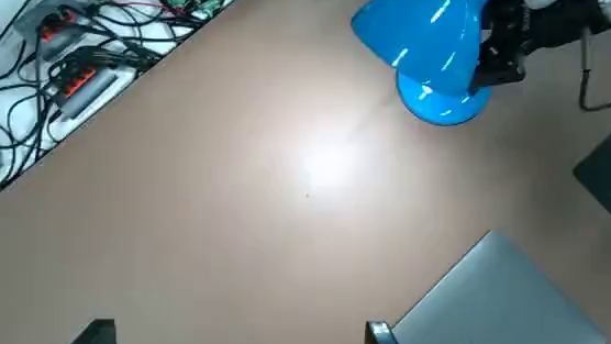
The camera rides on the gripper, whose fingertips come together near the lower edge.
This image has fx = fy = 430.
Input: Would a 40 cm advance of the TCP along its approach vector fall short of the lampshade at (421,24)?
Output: No
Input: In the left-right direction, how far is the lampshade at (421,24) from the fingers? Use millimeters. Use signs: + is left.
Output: -120
